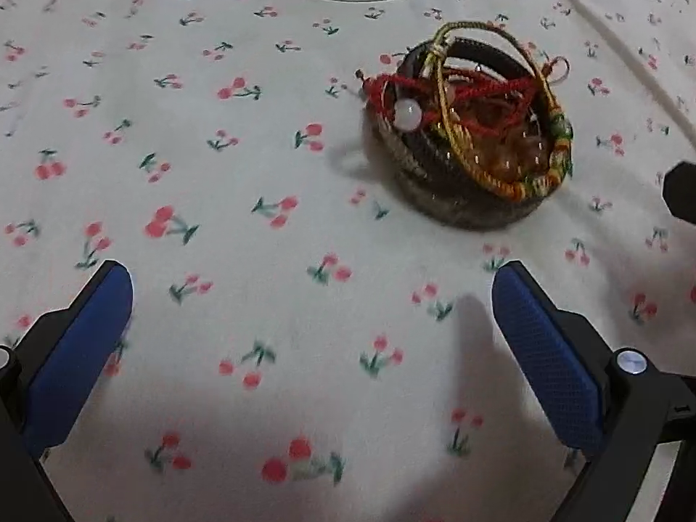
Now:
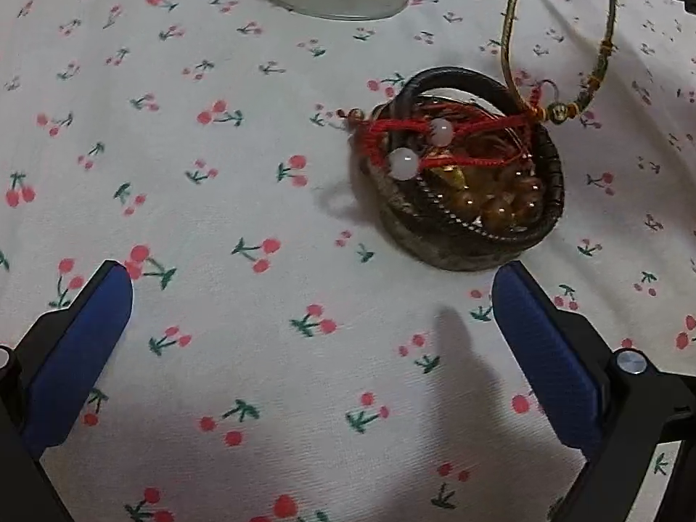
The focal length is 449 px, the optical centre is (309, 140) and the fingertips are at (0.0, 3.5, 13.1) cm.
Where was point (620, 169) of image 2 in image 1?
[629, 131]
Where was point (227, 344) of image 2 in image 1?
[246, 292]
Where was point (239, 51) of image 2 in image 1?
[256, 32]
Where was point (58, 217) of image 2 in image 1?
[86, 187]
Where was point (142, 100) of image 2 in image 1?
[165, 80]
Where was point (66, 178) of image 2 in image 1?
[94, 152]
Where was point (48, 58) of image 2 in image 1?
[74, 48]
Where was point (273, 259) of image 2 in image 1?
[290, 216]
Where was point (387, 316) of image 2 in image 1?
[400, 266]
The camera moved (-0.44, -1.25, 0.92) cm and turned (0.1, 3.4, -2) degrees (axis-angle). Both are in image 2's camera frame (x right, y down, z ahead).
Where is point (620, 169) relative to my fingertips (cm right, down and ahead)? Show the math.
In image 1: (629, 131)
Lens distortion: too large to triangulate
Depth by eye ≈ 17.6 cm
Right of the camera ≈ 14.8 cm
Down from the camera ≈ 1.4 cm
From the fingertips = (right, down, depth) - fingertips = (14.8, 1.4, 17.6) - (0.0, 3.5, 13.1) = (14.8, -2.1, 4.5) cm
Between the fingers? no
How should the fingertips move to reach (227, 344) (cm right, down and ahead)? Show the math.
In image 1: (246, 292)
Lens distortion: too large to triangulate
Depth by eye ≈ 11.2 cm
Right of the camera ≈ -2.2 cm
Down from the camera ≈ 5.6 cm
From the fingertips = (right, down, depth) - fingertips = (-2.2, 5.6, 11.2) - (0.0, 3.5, 13.1) = (-2.2, 2.1, -1.9) cm
Between the fingers? maybe
